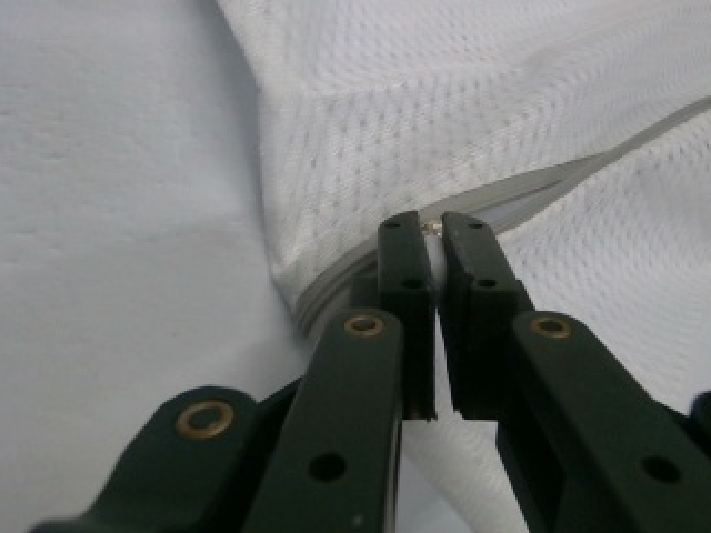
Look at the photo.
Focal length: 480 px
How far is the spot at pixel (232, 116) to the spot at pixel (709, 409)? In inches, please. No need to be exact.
Around 5 inches, point to point.
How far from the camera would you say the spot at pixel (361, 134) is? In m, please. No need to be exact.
The camera is 0.13 meters from the spot at pixel (361, 134).
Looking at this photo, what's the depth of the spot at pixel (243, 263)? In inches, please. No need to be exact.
The spot at pixel (243, 263) sits about 5 inches away.
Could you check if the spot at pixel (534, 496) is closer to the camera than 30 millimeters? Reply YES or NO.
NO
